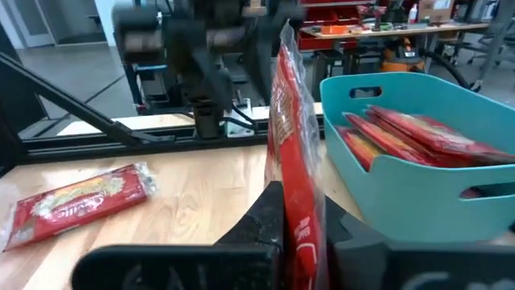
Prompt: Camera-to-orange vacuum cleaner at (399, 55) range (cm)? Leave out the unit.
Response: 259.7

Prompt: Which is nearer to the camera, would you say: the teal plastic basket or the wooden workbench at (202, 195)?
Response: teal plastic basket

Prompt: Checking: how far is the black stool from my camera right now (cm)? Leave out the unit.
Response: 263.1

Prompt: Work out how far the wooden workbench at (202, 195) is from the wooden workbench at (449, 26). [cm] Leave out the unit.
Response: 333.7

